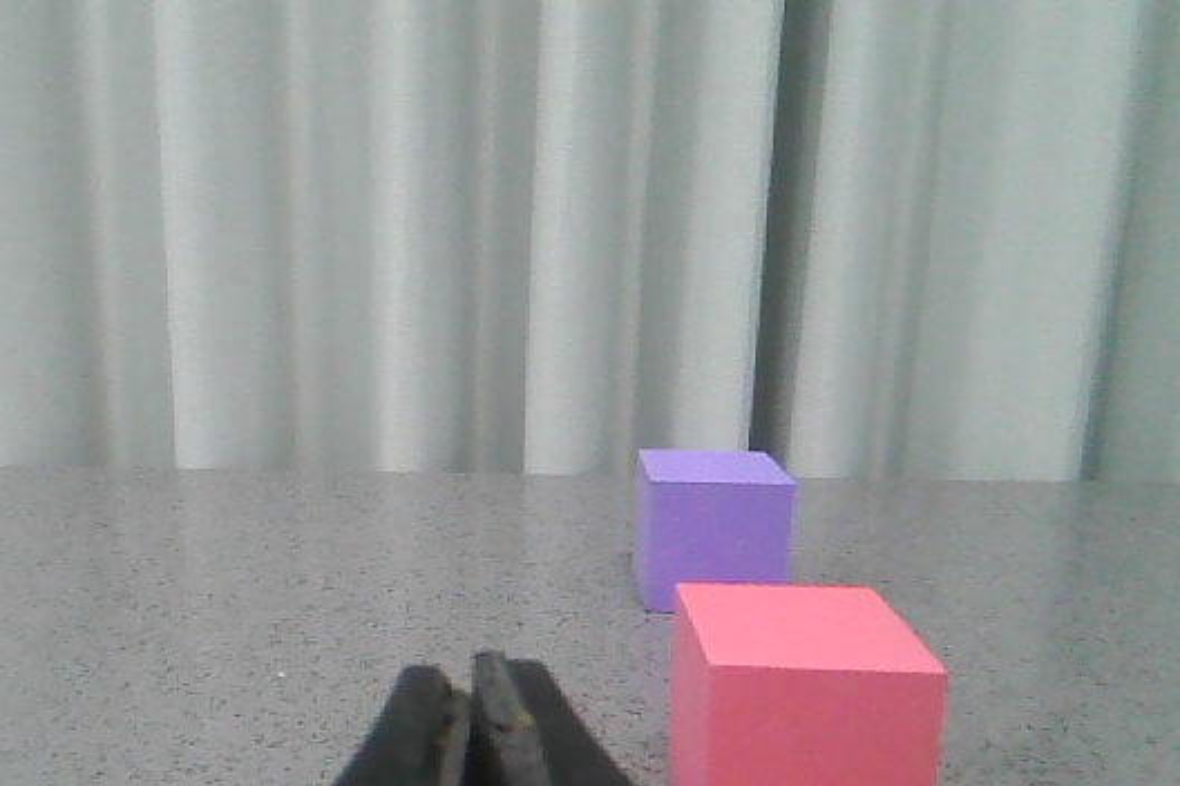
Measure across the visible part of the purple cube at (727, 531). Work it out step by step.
Physical size ≈ 6.5 cm
Endpoints: (635, 529), (789, 533)
Apparent size = √((789 − 635)² + (533 − 529)²) = 154 px
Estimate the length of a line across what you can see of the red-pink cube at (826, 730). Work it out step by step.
Physical size ≈ 7.5 cm
Endpoints: (672, 725), (940, 735)
Apparent size = √((940 − 672)² + (735 − 725)²) = 268 px
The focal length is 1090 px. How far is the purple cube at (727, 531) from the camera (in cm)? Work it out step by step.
Depth = focal length × physical size / apparent size = 1090 × 6.5 / 154 = 46.0 cm
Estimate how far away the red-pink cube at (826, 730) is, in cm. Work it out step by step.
Depth = focal length × physical size / apparent size = 1090 × 7.5 / 268 = 30.5 cm
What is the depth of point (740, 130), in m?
0.661
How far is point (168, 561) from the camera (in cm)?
54.0
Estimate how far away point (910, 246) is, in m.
0.701
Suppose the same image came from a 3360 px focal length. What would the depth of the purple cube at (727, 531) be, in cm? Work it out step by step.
Depth = focal length × physical size / apparent size = 3360 × 6.5 / 154 = 141.8 cm
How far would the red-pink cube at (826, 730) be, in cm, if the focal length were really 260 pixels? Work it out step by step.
Depth = focal length × physical size / apparent size = 260 × 7.5 / 268 = 7.3 cm
